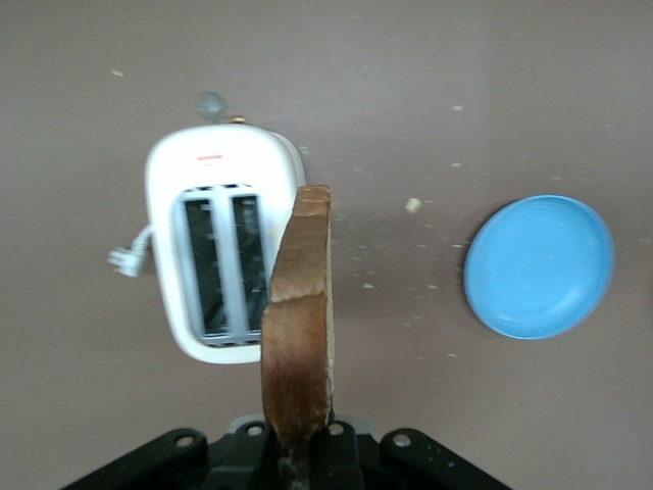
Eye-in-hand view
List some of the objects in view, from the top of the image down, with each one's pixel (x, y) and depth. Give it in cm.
white toaster: [220, 197], 34.4 cm
bread crumb: [412, 205], 51.6 cm
blue plate: [541, 264], 53.9 cm

